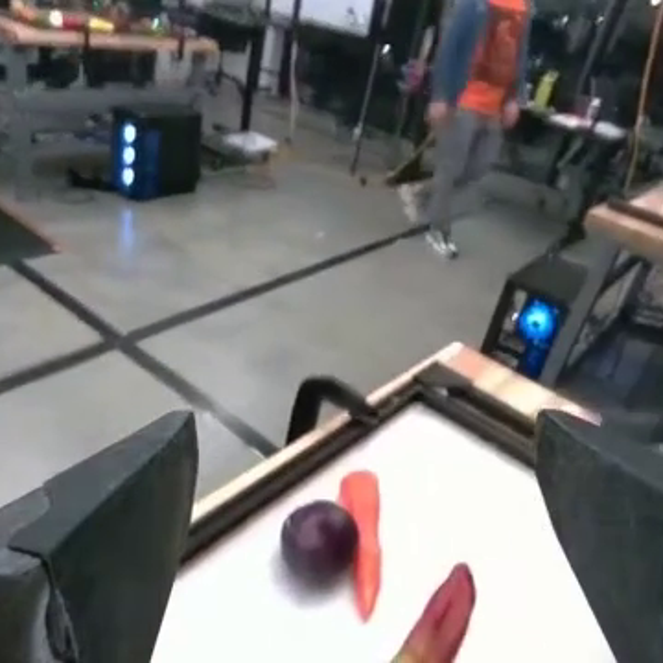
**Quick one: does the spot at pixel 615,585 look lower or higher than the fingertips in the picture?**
lower

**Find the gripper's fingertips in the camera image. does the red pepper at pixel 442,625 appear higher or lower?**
lower

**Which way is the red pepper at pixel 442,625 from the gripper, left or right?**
right

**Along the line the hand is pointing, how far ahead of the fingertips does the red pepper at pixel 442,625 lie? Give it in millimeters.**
265

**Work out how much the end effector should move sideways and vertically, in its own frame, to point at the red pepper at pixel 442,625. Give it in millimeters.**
right: 92 / down: 316

